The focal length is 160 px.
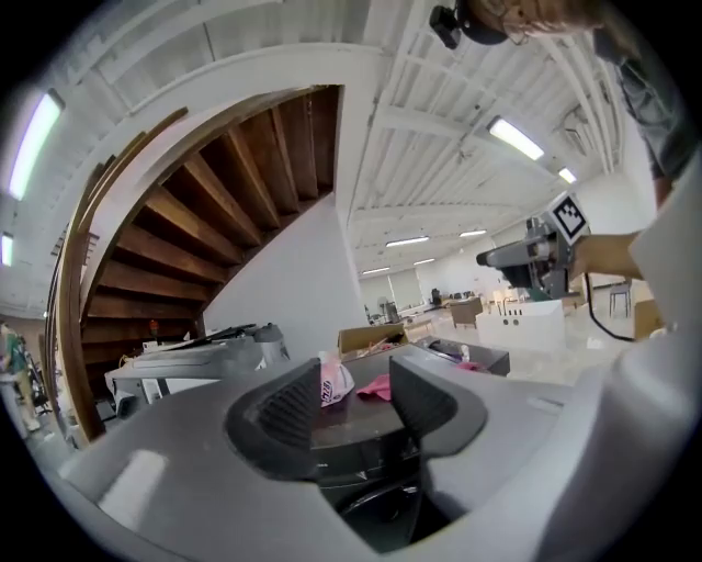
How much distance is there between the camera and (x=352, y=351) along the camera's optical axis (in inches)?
49.67

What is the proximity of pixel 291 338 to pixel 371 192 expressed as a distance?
6.853 feet

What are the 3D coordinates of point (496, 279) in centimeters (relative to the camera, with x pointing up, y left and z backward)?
(-1.3, -468.8, -442.3)

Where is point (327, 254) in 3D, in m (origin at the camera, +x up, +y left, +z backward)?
(0.264, 0.270, -1.727)

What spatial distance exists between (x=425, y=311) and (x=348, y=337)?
4.47 meters

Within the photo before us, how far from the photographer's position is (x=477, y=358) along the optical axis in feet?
2.81

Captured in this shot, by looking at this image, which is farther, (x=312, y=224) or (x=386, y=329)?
(x=312, y=224)

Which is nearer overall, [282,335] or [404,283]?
[282,335]

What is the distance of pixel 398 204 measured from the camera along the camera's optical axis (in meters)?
2.61

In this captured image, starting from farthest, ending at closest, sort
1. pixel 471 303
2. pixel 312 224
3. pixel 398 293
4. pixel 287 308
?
pixel 398 293
pixel 471 303
pixel 312 224
pixel 287 308

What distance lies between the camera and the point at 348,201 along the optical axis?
1.90m

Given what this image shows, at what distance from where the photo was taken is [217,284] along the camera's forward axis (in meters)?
1.44

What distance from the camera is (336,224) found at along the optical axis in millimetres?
1799

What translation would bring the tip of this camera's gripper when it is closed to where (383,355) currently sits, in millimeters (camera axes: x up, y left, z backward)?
(-320, -141, -650)

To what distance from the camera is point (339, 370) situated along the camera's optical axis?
0.45 m

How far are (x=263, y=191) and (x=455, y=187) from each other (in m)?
2.79

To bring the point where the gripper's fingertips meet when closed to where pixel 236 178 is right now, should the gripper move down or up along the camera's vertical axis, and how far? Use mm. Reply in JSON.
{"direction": "up", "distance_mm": 717}

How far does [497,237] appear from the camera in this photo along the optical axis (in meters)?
4.31

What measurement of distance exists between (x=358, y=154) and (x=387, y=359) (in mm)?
1549

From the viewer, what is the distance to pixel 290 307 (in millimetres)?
1564

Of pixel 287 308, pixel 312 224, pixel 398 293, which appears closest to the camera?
pixel 287 308

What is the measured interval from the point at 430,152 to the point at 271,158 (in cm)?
169.0

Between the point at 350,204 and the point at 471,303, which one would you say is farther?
the point at 471,303

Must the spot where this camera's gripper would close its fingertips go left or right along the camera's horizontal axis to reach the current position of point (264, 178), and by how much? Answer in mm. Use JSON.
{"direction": "left", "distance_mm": 697}

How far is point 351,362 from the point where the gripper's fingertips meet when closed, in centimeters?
72.9

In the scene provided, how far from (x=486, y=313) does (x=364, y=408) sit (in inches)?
131.88

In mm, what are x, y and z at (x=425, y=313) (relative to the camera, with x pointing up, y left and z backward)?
(-1111, -2321, -5026)
